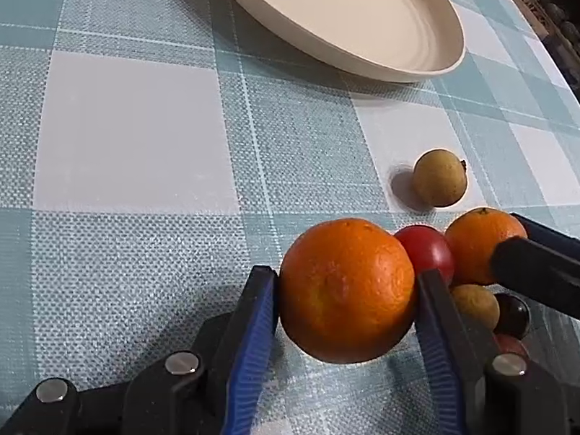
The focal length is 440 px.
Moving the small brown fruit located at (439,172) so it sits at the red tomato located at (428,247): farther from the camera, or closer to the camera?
Closer.
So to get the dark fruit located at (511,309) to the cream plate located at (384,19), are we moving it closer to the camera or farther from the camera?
Farther.
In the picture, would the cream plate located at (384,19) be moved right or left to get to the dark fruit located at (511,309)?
Right.
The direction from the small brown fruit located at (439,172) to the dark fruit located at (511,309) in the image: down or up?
Down.
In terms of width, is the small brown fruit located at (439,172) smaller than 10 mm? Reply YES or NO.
NO.
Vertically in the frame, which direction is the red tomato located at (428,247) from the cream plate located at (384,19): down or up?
Down.
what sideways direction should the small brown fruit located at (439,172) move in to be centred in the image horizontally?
Left.
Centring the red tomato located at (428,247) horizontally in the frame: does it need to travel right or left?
Left.
